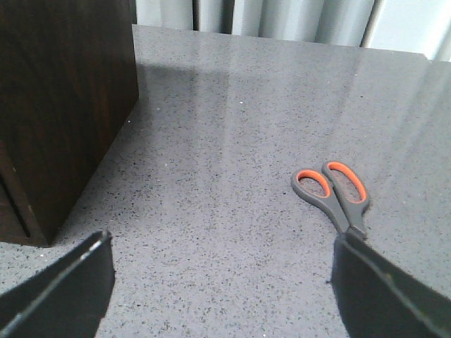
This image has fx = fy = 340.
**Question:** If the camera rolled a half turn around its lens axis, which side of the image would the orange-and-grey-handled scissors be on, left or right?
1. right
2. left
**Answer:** 2.

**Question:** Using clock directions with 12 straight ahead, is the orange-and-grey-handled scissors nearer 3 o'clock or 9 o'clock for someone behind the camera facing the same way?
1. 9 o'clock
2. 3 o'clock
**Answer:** 2.

